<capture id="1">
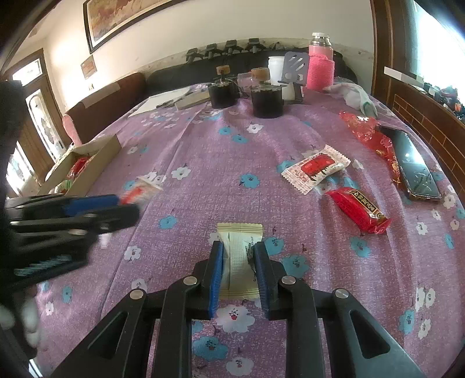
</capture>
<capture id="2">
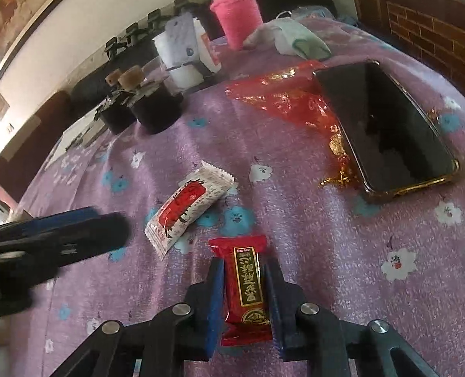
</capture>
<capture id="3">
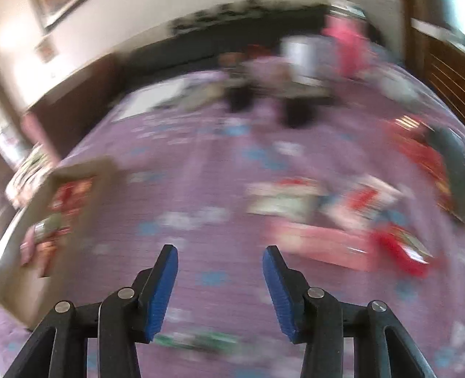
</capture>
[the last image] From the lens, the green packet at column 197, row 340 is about 6 inches away.
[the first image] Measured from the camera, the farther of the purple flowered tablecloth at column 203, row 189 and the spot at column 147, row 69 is the spot at column 147, row 69.
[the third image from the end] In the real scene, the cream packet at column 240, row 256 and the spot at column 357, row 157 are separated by 8 inches, point to point.
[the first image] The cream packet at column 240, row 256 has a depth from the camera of 4 inches.
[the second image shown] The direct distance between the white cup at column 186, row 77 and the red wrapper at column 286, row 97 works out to 8 inches.
